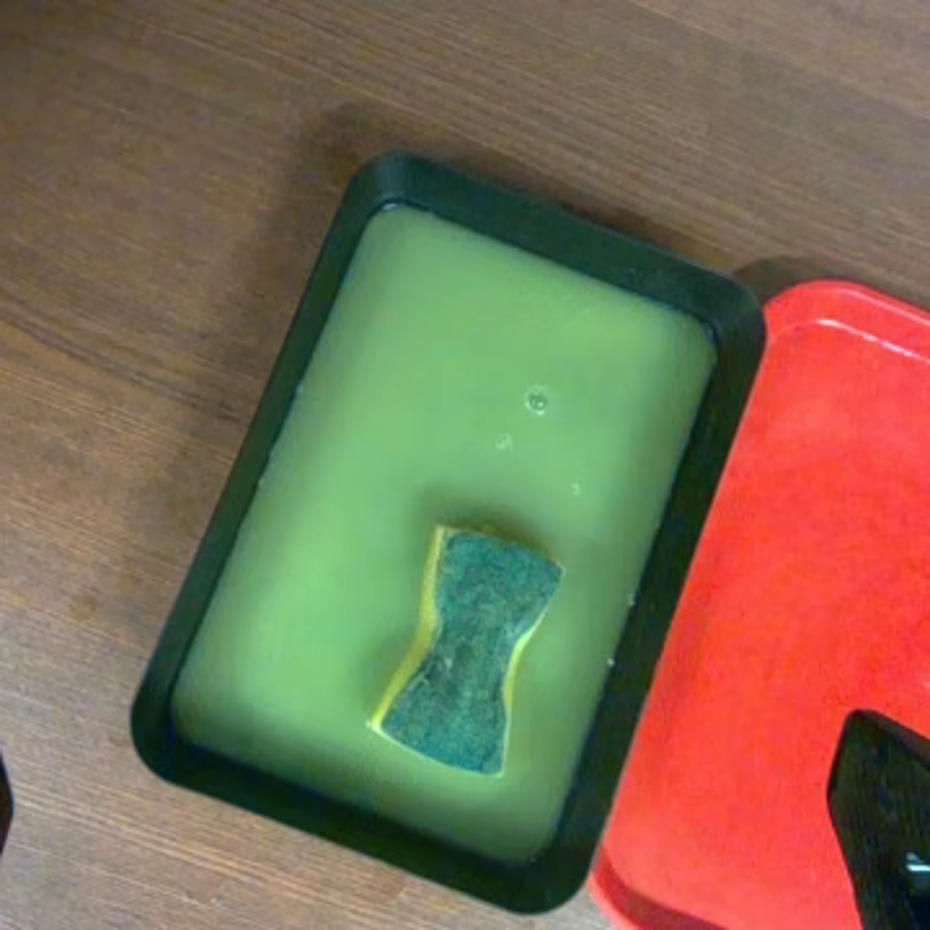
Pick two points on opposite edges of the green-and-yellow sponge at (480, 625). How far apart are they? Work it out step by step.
Physical size ≈ 9.6 cm
Edges: (436, 758), (509, 540)
Apparent size = √((509 - 436)² + (758 - 540)²) = 230 px
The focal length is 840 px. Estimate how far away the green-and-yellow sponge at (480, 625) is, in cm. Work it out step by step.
Depth = focal length × physical size / apparent size = 840 × 9.6 / 230 = 35.1 cm
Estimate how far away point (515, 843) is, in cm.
35.0
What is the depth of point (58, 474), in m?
0.364
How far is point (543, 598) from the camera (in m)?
0.362
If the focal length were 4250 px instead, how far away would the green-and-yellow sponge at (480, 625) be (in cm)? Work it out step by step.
Depth = focal length × physical size / apparent size = 4250 × 9.6 / 230 = 177.4 cm
